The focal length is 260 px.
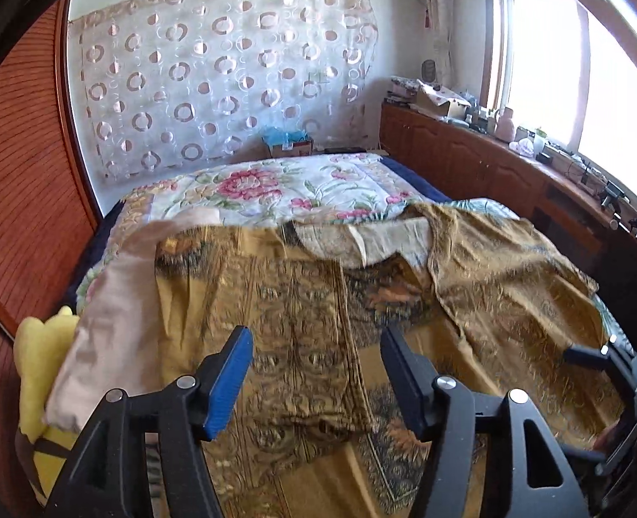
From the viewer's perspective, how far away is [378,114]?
1.879 meters

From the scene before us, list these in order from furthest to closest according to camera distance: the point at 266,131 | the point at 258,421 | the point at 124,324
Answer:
the point at 266,131, the point at 124,324, the point at 258,421

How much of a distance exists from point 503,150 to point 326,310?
1.407m

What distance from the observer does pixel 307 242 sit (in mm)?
306

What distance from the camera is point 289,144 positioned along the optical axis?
1631mm

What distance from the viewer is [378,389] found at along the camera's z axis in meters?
0.175

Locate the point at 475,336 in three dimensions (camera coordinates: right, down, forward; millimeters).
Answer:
(145, 71, 203)

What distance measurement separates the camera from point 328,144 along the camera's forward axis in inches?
74.87

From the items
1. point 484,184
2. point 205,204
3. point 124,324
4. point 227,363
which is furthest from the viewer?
point 484,184

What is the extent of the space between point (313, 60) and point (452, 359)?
6.412 feet

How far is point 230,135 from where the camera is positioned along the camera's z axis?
1.624 meters

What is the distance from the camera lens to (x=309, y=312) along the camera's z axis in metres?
0.222

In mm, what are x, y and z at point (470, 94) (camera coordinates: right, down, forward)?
(1074, -1170, 1355)

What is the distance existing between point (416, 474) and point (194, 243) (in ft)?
0.888

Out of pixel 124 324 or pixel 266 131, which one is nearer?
pixel 124 324

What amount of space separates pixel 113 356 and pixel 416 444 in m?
0.237

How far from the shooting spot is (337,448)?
14.0 cm

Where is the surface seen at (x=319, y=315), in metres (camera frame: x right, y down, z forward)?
(0.001, 0.048, 0.220)

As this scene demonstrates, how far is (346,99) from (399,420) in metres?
2.041

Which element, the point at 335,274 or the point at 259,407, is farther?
the point at 335,274

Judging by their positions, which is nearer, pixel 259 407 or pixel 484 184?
pixel 259 407

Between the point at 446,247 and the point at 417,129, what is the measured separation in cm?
167.5

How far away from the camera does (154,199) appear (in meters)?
0.905
